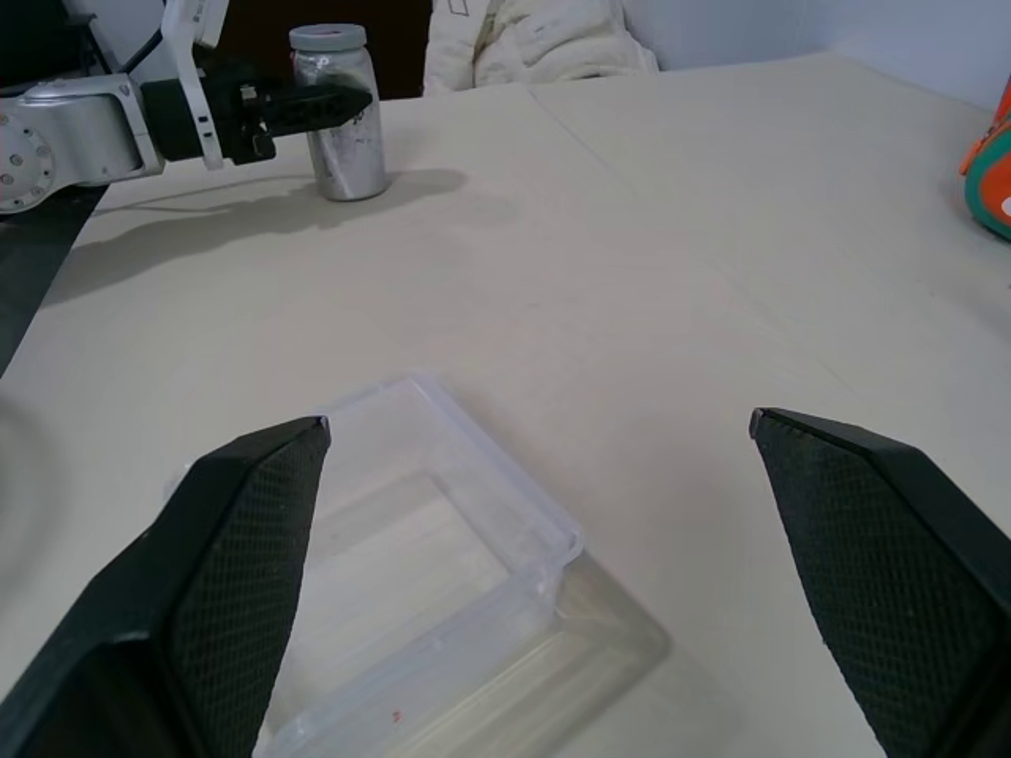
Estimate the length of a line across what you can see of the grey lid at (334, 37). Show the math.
Actual span ≈ 4.9 cm
Edge pixels: (289, 37), (365, 37)
Apparent span = 365 - 289 = 76 px
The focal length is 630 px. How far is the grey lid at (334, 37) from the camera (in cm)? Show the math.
Depth = focal length × actual span / apparent span = 630 × 4.9 / 76 = 40.6 cm
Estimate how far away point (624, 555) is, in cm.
23.3
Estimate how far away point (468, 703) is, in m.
0.197
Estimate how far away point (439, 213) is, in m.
0.451
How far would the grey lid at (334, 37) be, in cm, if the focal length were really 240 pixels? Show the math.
Depth = focal length × actual span / apparent span = 240 × 4.9 / 76 = 15.5 cm
